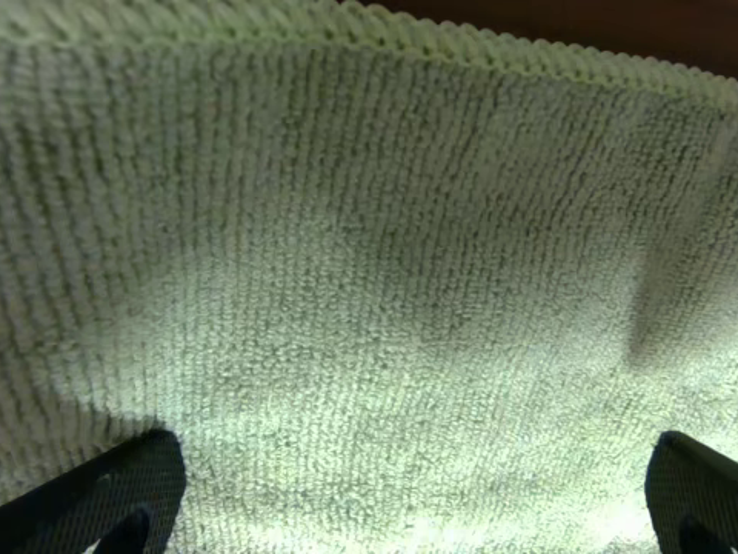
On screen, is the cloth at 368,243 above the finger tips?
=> yes
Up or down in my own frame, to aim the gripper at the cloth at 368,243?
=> up
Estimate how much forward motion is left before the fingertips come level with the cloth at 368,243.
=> 9 mm
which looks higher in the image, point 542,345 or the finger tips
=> point 542,345
